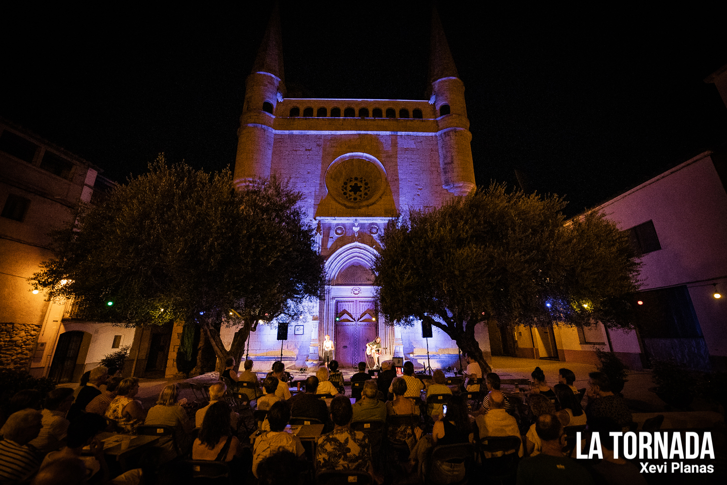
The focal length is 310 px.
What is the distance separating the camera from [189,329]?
686 inches

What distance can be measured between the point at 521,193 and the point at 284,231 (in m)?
9.07

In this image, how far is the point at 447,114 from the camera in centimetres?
1941

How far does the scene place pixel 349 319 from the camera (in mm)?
16906

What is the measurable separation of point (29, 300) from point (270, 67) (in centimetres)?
1720

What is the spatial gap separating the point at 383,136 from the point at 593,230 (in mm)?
12458

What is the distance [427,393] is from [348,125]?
17.2m

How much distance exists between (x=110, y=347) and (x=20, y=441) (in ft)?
56.4

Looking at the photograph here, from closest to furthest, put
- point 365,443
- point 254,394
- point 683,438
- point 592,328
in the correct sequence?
point 365,443 → point 683,438 → point 254,394 → point 592,328

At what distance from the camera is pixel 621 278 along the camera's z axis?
35.9 feet

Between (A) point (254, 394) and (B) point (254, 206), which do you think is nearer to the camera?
(A) point (254, 394)

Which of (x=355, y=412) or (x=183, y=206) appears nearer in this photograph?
(x=355, y=412)

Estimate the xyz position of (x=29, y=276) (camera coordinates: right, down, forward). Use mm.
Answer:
(-13960, 1407, 13008)

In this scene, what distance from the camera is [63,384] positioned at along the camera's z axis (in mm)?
13562

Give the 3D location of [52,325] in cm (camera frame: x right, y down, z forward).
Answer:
(-1371, 367, 1373)

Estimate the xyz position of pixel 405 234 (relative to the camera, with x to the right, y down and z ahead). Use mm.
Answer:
(1480, -262, 10867)

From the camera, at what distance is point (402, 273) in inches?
392

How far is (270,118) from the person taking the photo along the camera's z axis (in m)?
18.6

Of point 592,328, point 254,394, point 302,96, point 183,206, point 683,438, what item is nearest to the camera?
point 683,438

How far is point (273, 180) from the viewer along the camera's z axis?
40.4 ft

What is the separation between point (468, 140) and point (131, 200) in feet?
55.3

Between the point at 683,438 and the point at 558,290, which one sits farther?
the point at 558,290

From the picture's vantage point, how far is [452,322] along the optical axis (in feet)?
36.1
